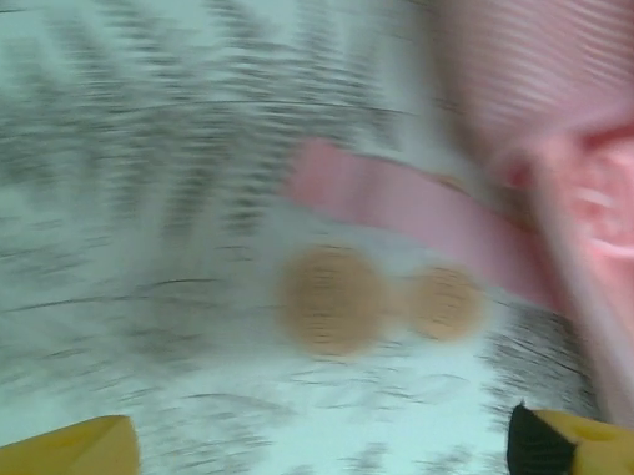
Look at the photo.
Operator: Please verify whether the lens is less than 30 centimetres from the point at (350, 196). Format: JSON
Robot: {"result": true}
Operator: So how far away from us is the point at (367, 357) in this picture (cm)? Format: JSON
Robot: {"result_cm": 17}
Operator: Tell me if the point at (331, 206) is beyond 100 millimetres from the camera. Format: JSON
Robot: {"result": true}
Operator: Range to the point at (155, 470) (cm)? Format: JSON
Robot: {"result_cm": 15}
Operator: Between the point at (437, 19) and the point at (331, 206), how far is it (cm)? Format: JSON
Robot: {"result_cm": 9}
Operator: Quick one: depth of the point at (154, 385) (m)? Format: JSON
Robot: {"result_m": 0.16}
